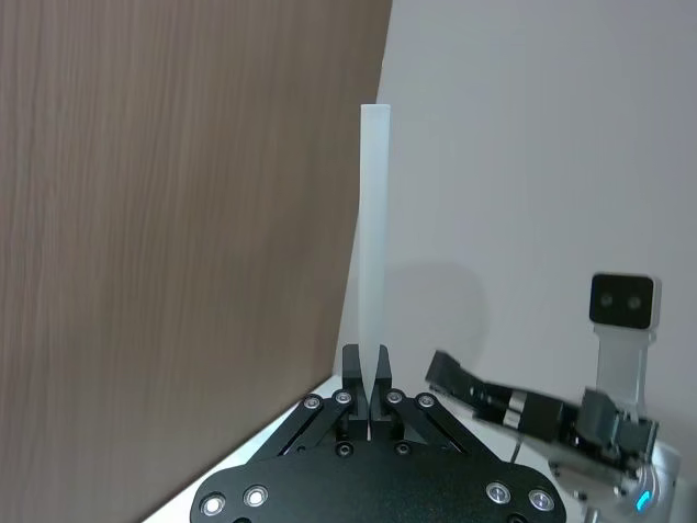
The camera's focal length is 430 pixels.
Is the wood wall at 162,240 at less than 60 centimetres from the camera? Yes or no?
Yes
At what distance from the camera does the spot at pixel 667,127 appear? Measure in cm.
57.5 centimetres
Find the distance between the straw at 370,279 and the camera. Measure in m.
0.147 metres
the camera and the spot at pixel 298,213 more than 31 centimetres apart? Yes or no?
Yes
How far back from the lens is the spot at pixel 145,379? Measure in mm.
397 millimetres
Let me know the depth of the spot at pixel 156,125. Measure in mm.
348 millimetres
